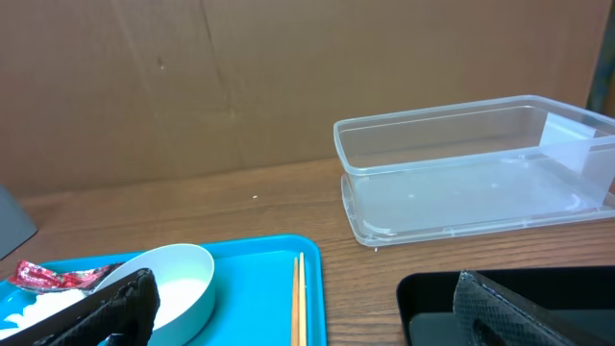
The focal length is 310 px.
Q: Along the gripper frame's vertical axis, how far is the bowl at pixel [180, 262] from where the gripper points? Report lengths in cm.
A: down: 17.2 centimeters
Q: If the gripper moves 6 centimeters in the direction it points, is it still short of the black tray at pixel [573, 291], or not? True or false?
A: true
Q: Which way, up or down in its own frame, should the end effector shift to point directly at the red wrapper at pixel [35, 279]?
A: down
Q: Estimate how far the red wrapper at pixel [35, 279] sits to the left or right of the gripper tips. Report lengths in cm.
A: left: 32.3 centimeters
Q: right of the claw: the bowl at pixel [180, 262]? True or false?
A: false
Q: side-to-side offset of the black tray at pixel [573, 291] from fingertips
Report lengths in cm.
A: right: 22.1 centimeters
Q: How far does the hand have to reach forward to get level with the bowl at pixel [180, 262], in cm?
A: 20.8 centimeters
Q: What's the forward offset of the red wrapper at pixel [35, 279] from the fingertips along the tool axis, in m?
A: 0.207 meters
